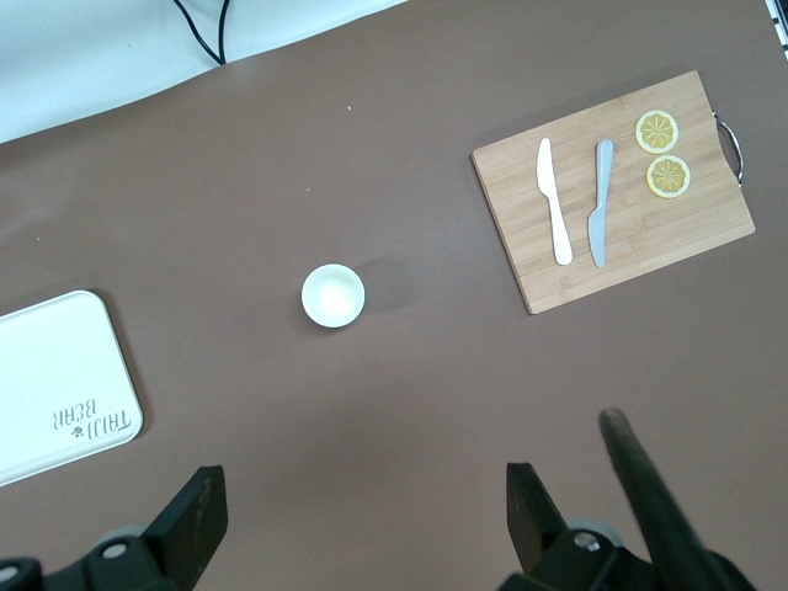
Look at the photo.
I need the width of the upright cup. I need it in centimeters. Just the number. 7.8
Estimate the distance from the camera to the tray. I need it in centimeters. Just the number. 65.6
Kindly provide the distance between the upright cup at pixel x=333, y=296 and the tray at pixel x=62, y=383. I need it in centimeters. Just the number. 41.1
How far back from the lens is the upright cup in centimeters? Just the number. 59.0
